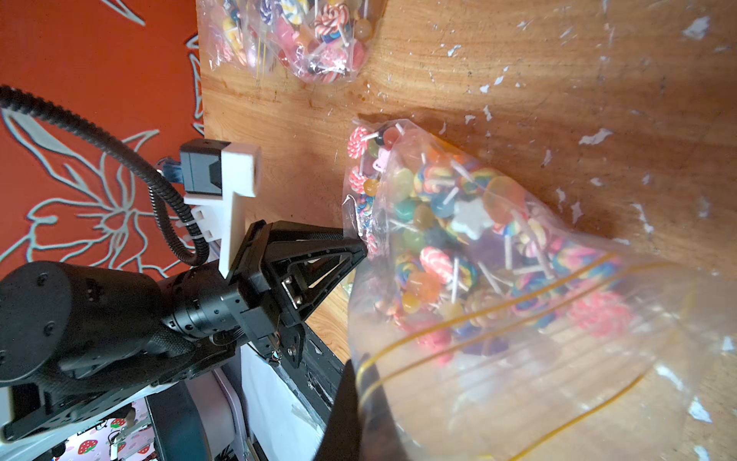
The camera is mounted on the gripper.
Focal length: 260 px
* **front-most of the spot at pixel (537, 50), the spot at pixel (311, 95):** The spot at pixel (537, 50).
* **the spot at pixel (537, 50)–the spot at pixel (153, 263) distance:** 28.5 in.
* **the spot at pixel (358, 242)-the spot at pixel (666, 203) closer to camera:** The spot at pixel (666, 203).
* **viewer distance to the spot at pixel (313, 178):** 11.4 in.
